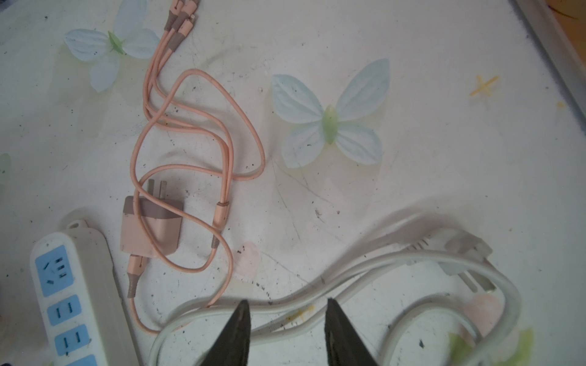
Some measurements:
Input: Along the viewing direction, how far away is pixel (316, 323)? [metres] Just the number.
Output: 0.17
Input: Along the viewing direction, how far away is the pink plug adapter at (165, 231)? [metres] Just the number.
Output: 0.18
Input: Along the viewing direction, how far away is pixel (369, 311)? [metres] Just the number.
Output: 0.17
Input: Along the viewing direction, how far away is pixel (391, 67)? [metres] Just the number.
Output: 0.18
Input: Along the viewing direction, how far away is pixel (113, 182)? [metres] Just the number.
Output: 0.21
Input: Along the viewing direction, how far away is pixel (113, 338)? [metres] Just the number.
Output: 0.18
